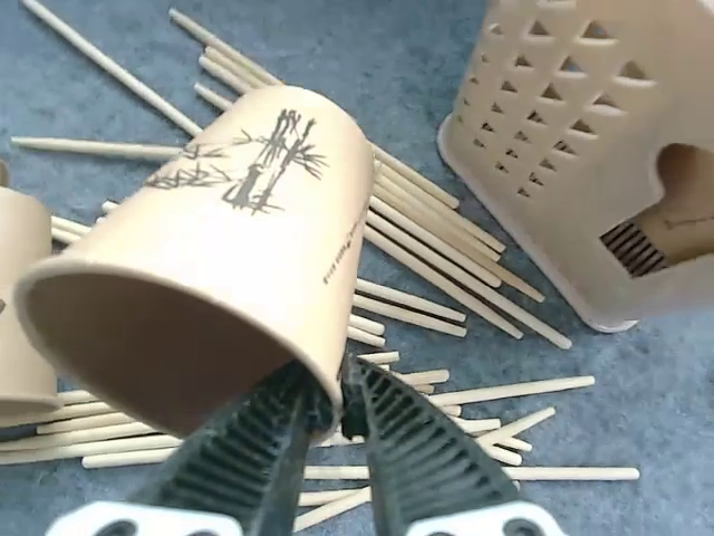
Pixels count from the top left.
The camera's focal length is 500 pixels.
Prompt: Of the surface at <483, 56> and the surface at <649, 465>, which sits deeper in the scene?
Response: The surface at <649, 465>.

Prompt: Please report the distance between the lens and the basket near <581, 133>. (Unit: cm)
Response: 17.6 centimeters.

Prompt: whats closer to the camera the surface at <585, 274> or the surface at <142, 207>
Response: The surface at <142, 207>.

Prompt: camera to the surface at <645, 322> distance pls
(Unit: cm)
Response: 25.9 centimeters.

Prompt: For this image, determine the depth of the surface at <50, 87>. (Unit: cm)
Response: 27.2 centimeters.

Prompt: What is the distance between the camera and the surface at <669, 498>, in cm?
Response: 24.0 centimeters.

